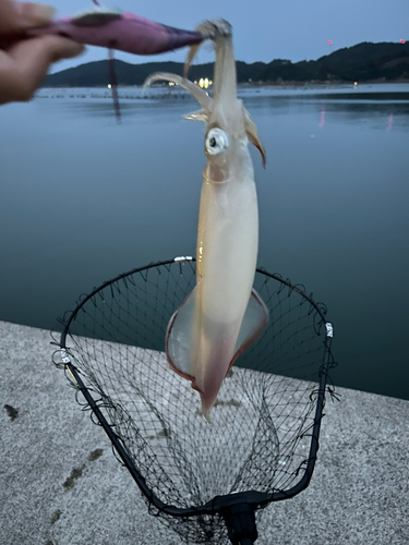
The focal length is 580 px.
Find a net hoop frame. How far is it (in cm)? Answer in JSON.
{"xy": [232, 496], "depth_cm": 90.3}
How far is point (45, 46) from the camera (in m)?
0.562
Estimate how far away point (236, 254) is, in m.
0.975
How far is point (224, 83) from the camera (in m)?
0.865
